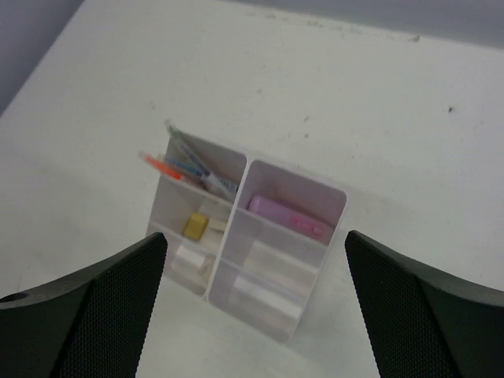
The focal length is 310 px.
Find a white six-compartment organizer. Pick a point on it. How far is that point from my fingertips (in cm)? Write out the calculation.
Where the fingertips would meet: at (255, 231), depth ≈ 14.9 cm
White six-compartment organizer: at (268, 264), depth ≈ 38.2 cm
Ahead = object depth - fingertip depth = 38.2 - 14.9 = 23.3 cm
Right of the fingertips ≈ 1.5 cm
Down from the fingertips ≈ 6.9 cm
Straight-line distance = √(ahead² + right² + down²) = √(23.3² + 1.5² + 6.9²) = 24.3 cm
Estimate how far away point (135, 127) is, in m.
0.505
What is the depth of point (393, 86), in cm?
42.9
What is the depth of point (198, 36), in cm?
54.0
